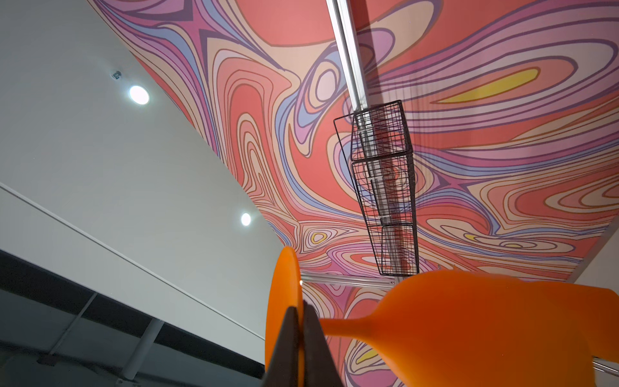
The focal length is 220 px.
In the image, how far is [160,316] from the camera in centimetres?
160.5

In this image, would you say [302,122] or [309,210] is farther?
[309,210]

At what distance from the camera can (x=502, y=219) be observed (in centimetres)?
57.8

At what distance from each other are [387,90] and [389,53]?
65 millimetres

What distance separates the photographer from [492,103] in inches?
15.83

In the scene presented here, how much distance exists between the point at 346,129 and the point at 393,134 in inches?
4.23

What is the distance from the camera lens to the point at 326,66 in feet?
1.437

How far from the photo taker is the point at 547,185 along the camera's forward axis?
478 mm

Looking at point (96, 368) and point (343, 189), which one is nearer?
point (343, 189)

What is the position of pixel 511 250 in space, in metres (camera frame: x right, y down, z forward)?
(0.638, 0.157, 0.642)

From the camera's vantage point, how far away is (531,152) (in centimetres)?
44.0

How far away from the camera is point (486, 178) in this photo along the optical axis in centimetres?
51.0

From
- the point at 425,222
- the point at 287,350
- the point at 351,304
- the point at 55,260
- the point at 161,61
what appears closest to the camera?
the point at 287,350

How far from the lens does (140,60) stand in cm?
53.9

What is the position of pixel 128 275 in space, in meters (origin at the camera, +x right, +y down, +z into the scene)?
(-1.115, 0.506, 1.437)

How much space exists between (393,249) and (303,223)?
33.8cm

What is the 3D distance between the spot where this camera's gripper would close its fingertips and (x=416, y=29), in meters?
0.451

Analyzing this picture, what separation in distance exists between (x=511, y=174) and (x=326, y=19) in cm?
50.7

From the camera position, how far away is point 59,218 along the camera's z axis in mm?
1184

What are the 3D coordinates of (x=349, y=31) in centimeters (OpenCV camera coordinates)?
(8.5, -24.3, 34.7)

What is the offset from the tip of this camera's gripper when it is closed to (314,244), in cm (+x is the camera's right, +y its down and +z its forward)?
(7.8, 16.1, 86.2)

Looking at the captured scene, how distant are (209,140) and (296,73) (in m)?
0.365

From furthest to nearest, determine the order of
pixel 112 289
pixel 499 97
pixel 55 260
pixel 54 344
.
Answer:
pixel 54 344, pixel 112 289, pixel 55 260, pixel 499 97

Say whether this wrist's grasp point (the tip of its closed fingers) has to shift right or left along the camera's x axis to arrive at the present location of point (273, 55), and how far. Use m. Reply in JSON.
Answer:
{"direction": "left", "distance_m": 0.047}

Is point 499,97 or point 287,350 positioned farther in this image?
point 499,97

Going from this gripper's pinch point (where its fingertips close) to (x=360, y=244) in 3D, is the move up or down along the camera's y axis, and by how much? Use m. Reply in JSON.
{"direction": "down", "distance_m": 0.136}

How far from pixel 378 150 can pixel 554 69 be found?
28.6 cm
